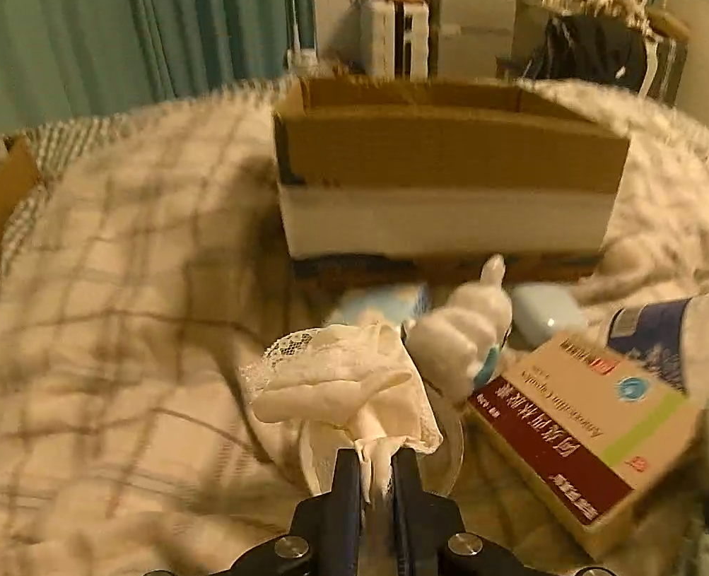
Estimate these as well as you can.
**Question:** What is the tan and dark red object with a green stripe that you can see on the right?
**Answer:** It is a box of amoxicillin capsules.

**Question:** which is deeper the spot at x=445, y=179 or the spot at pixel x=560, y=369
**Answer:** The spot at x=445, y=179.

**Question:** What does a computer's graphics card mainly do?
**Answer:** It processes and renders the images that are shown on the screen.

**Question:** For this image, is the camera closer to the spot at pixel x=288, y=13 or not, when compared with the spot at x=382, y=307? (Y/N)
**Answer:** N.

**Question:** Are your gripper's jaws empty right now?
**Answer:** No, they are holding a cream-coloured piece of fabric with lace.

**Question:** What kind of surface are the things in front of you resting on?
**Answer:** A bed with plaid bedding.

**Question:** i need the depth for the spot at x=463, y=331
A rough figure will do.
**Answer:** 21 centimeters.

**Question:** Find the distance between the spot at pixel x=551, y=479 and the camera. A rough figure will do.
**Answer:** 15 centimeters.

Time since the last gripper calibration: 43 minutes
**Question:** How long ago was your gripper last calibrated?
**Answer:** My gripper was last calibrated 43 minutes ago.

